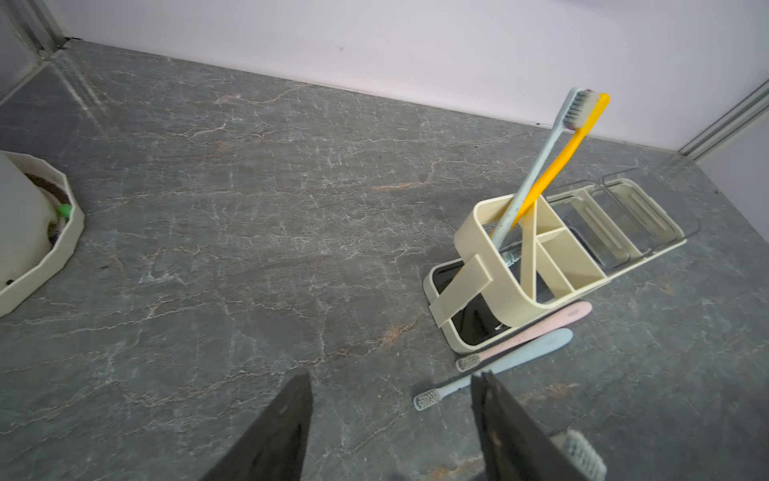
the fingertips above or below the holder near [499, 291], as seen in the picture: below
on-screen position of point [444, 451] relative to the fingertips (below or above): below
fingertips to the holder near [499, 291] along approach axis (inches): 3.2
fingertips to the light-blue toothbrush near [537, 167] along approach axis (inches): 5.2
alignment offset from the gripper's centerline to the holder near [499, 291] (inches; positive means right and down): [2.9, 0.9]
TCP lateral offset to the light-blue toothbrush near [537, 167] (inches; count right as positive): 4.2
